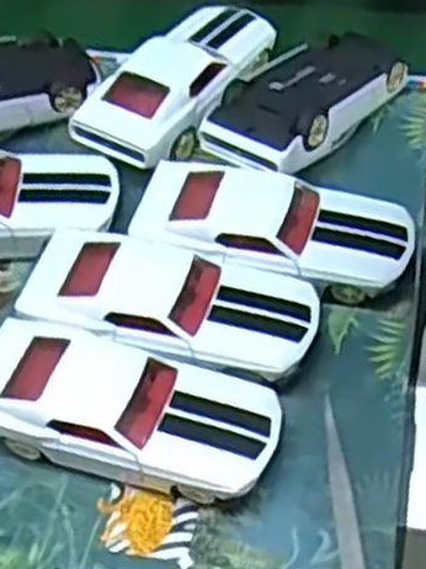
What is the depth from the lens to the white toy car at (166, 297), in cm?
42.4
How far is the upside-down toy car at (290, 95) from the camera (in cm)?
49.1
